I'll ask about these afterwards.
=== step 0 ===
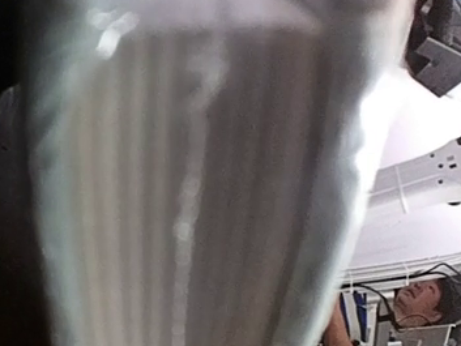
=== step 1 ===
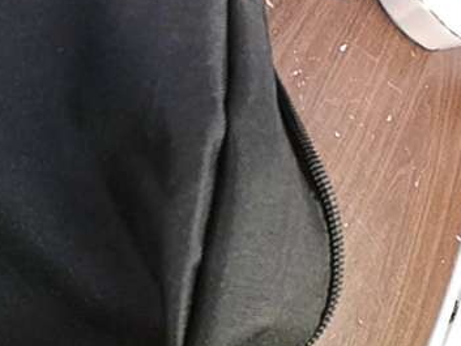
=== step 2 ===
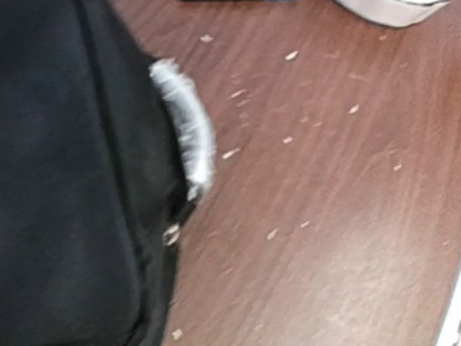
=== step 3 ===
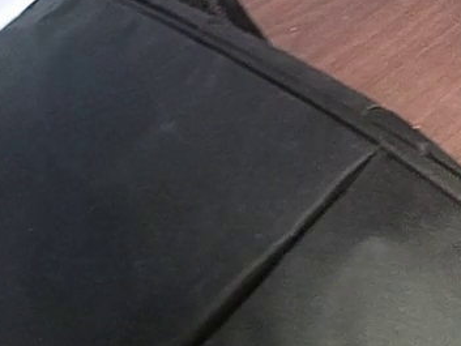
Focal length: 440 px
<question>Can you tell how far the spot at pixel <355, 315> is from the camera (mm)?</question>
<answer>181 mm</answer>
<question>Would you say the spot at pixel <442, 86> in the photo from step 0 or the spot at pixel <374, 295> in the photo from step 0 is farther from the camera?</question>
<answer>the spot at pixel <374, 295> in the photo from step 0</answer>
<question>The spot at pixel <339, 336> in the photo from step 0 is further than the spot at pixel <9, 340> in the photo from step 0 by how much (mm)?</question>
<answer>1181 mm</answer>
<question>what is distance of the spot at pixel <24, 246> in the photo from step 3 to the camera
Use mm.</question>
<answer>210 mm</answer>
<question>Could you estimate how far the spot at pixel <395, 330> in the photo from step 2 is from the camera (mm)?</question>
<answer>265 mm</answer>
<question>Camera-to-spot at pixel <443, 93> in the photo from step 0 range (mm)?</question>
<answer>288 mm</answer>
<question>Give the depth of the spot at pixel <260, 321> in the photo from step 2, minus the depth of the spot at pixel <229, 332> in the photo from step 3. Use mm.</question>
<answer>75 mm</answer>
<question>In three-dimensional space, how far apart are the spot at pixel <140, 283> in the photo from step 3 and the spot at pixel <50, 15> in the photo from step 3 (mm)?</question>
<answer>217 mm</answer>
